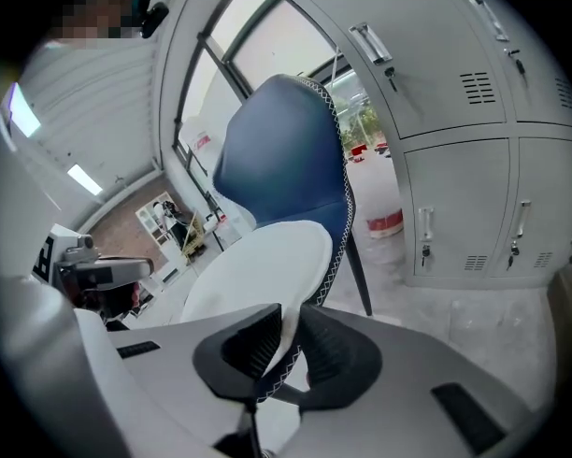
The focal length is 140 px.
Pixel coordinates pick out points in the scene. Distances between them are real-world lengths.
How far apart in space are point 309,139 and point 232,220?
114.4cm

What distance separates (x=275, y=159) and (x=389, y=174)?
16.06 inches

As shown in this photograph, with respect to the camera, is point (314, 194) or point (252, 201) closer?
point (314, 194)

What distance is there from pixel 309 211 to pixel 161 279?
14.458 ft

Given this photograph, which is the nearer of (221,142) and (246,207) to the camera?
(246,207)

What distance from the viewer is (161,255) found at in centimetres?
308.8

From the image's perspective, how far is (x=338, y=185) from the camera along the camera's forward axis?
0.302 meters

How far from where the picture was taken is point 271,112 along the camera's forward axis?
0.289m

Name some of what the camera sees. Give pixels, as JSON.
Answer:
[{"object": "white cushion", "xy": [260, 265]}]

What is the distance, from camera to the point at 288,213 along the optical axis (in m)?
0.438

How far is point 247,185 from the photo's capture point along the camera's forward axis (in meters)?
0.457

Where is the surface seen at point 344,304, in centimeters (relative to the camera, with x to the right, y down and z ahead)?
(29.4, 37.9, 62.8)

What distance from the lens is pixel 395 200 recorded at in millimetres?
449

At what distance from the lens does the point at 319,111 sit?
21.0cm

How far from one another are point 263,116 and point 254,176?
172 millimetres

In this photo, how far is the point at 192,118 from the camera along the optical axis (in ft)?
2.791

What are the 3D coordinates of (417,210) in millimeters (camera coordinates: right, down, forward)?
(343, -51, 288)
